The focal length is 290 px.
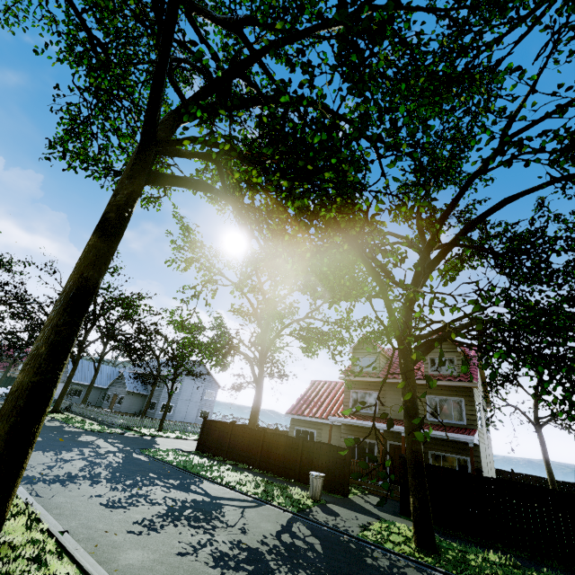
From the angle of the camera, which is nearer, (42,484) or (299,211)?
(299,211)

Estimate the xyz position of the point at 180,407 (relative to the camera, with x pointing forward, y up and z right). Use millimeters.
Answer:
(42969, -17926, -16046)

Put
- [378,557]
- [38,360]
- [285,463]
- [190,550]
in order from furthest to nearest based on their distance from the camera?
[285,463], [378,557], [190,550], [38,360]

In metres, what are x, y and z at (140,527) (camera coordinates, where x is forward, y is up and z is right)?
(6.88, -5.75, -3.51)

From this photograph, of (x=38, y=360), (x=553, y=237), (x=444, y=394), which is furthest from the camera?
(x=444, y=394)

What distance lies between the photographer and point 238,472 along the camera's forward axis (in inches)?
593

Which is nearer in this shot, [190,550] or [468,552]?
[190,550]

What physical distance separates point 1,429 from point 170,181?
6819mm

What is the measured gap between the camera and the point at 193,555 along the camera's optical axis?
6016 mm

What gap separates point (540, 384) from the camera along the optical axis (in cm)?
2333

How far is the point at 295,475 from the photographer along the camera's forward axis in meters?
15.3

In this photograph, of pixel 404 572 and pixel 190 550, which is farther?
pixel 404 572

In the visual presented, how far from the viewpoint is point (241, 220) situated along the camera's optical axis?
11172 mm

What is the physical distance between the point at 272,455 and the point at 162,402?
99.7ft

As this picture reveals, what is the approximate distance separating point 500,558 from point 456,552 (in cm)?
126

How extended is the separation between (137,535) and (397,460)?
15.4m

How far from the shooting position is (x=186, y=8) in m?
10.3

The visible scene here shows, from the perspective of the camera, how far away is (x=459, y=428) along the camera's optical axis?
15852 millimetres

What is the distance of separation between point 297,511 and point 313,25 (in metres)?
16.8

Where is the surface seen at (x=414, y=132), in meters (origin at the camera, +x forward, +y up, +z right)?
(6.03, 3.25, 2.67)

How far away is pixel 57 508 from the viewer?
7.16 m

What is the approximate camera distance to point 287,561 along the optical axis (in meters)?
6.44

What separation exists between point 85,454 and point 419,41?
22.1 m
